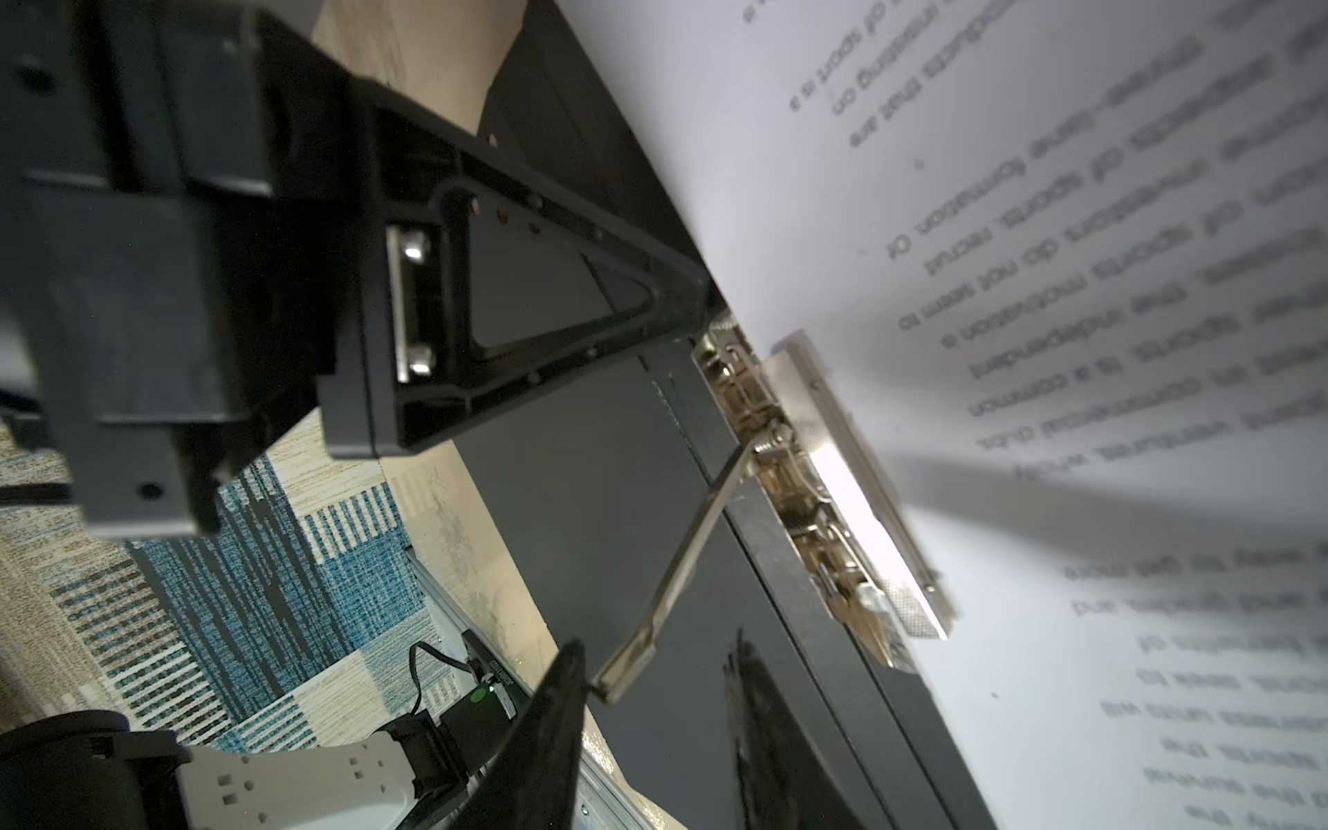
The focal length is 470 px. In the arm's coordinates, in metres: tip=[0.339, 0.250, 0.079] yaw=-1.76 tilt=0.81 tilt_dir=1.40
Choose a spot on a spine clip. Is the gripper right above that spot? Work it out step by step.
Spine clip: pixel (848, 495)
Going straight down, the gripper lands at: (804, 527)
Gap right in the image ≈ 0.010 m
Gap up in the image ≈ 0.017 m
Image right, in the arm's axes = (cos(yaw), sin(yaw)) = (cos(-1.76), sin(-1.76)) = (-0.188, -0.982)
Image up, in the arm's axes = (-sin(yaw), cos(yaw)) = (0.982, -0.188)
Move = gap right · image right + gap up · image up = 0.010 · (-0.188, -0.982) + 0.017 · (0.982, -0.188) = (0.015, -0.013) m
Target = tip + move = (0.339, 0.250) + (0.015, -0.013) = (0.354, 0.237) m
Distance to move = √(0.015² + (-0.013)²) = 0.01985 m
Lined up (within 0.02 m)? 0.01985 < 0.02, so yes
